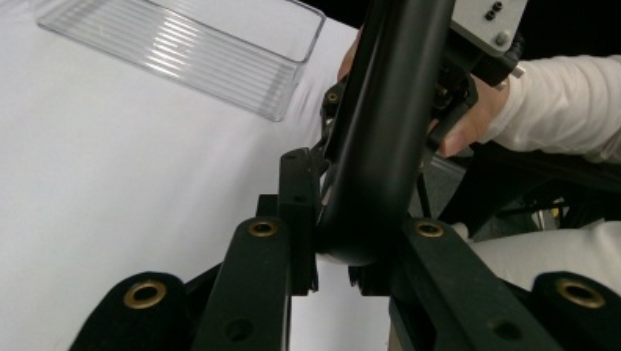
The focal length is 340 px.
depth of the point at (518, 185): 460 mm
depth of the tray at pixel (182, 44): 356 mm
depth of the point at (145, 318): 54 mm
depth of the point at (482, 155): 436 mm
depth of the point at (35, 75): 280 mm
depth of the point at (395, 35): 73 mm
